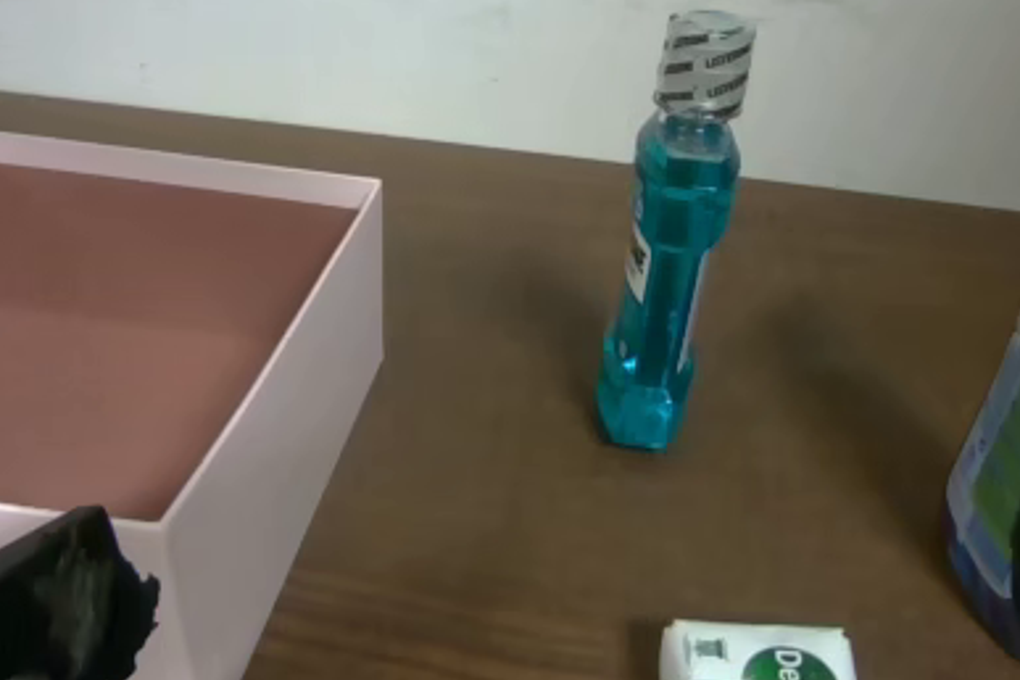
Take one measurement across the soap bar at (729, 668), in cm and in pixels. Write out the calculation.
Physical size ≈ 5.4 cm
Endpoints: (660, 668), (852, 668)
Size in pixels = 852 - 660 = 192 px
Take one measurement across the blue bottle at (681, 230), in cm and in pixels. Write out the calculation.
Physical size ≈ 3.2 cm
Endpoints: (634, 223), (719, 237)
Size in pixels = sqrt((719 - 634)^2 + (237 - 223)^2) = 86 px
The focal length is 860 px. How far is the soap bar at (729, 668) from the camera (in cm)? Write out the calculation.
Distance from the camera = focal length * physical size / size in pixels = 860 * 5.4 / 192 = 24.2 cm
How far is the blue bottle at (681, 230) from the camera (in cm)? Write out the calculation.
Distance from the camera = focal length * physical size / size in pixels = 860 * 3.2 / 86 = 32.0 cm
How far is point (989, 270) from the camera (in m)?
0.532
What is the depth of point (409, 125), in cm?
63.3
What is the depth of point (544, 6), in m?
0.581
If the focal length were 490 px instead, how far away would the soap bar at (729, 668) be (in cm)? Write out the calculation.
Distance from the camera = focal length * physical size / size in pixels = 490 * 5.4 / 192 = 13.8 cm
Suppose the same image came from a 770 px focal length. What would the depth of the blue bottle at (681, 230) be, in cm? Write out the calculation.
Distance from the camera = focal length * physical size / size in pixels = 770 * 3.2 / 86 = 28.7 cm
